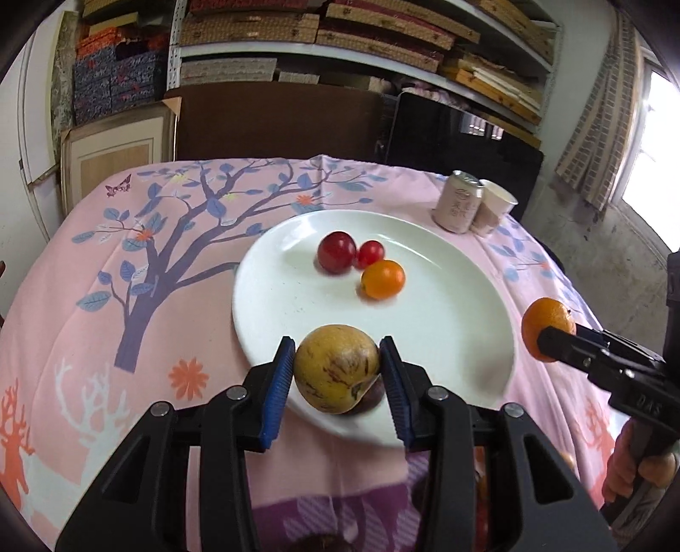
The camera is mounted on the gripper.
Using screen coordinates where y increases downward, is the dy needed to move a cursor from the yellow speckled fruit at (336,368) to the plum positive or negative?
negative

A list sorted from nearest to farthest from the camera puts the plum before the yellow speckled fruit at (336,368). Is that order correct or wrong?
wrong

